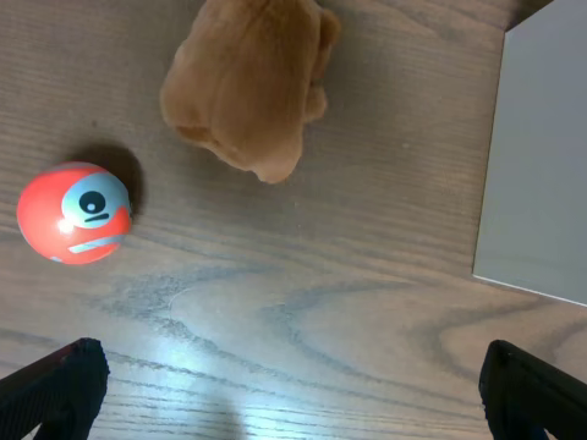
Prompt: Estimate the true distance between the red ball at pixel (75, 212) and the surface at (431, 28). Reply in plain English.
Response: Roughly 0.269 m.

Prompt: How much depth separates the plush at pixel (247, 81) from the surface at (0, 319)? Reply in plain English.
Response: Looks like 0.054 m.

Prompt: If you stretched a string from the plush at pixel (247, 81) straight to the surface at (345, 361), how long would it be? Reply in plain English.
Response: Approximately 0.203 m.

Prompt: nearer the camera? the surface at (449, 413) or the red ball at pixel (75, 212)
Reply in plain English.
Response: The nearer one is the red ball at pixel (75, 212).

